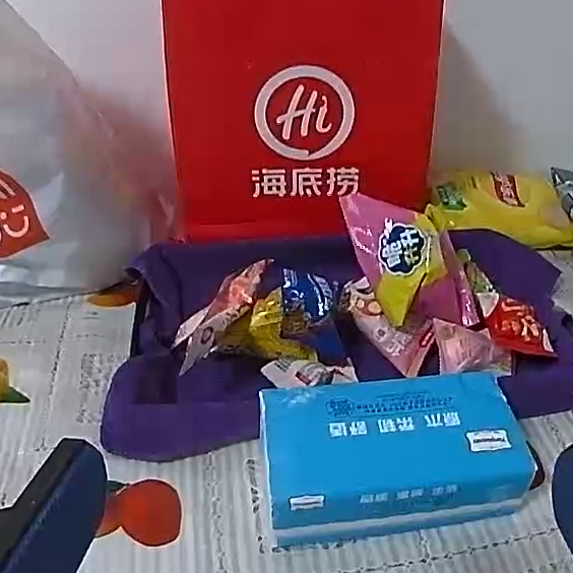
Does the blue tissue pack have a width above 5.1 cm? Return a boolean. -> true
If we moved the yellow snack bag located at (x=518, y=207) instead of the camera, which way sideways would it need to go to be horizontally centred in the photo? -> left
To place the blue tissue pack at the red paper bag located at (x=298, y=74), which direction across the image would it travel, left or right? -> left
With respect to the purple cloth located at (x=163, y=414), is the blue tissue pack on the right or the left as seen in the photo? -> right
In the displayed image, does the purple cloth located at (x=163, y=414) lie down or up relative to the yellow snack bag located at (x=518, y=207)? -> down
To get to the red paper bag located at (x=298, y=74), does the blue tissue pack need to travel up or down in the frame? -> up
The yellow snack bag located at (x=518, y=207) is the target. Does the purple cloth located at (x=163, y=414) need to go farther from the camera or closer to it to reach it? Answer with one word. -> farther
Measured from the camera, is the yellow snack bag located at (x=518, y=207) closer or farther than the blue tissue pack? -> farther
